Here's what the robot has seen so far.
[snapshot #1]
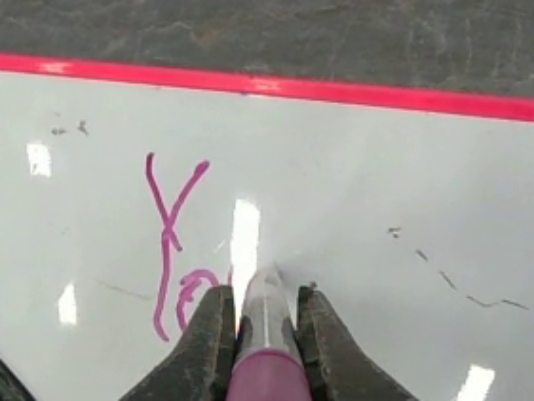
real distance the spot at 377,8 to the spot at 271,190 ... 30.2 centimeters
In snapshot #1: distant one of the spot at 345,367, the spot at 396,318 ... the spot at 396,318
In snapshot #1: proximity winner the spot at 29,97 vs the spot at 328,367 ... the spot at 328,367
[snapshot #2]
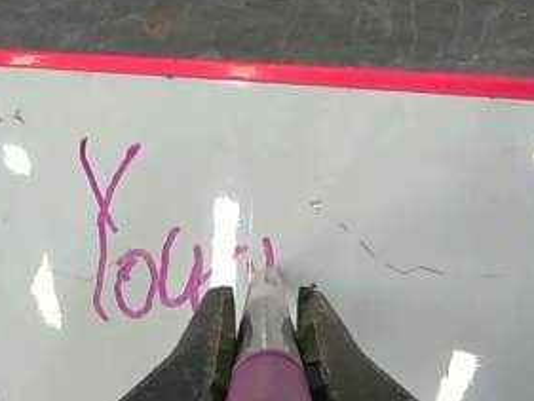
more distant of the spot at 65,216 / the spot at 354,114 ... the spot at 65,216
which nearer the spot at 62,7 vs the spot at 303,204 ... the spot at 303,204
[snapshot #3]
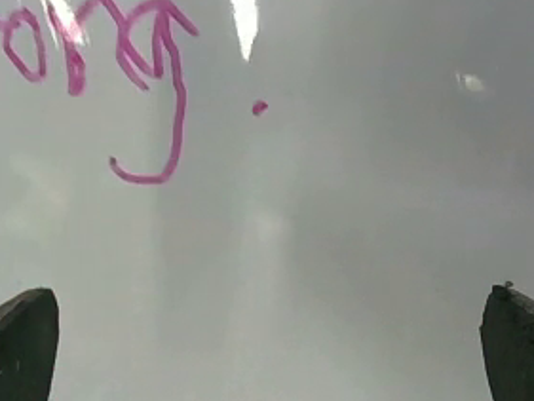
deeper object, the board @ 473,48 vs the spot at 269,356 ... the spot at 269,356
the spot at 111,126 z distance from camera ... 20.1 centimeters
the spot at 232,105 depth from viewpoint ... 18.6 centimeters
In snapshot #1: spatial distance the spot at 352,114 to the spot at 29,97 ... 11.7 centimeters
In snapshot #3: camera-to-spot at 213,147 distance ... 19.5 centimeters
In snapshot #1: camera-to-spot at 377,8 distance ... 49.0 centimeters
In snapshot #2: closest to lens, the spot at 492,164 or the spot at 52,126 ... the spot at 492,164
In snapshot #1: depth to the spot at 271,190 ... 22.4 centimeters
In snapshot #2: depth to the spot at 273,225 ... 22.4 centimeters
